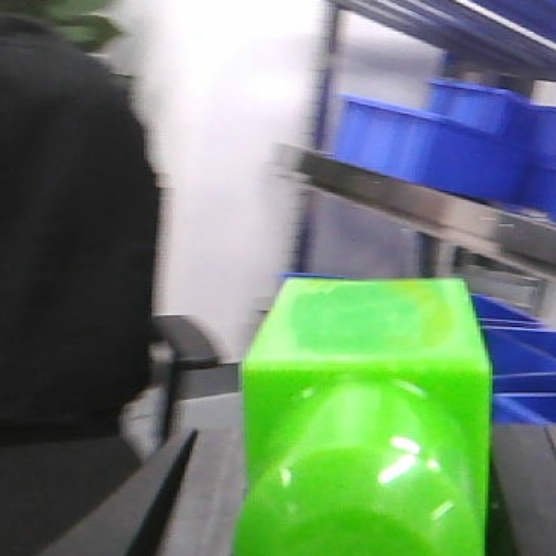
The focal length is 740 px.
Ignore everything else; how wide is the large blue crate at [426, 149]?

around 16.4 centimeters

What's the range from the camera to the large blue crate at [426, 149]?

around 176.8 centimeters

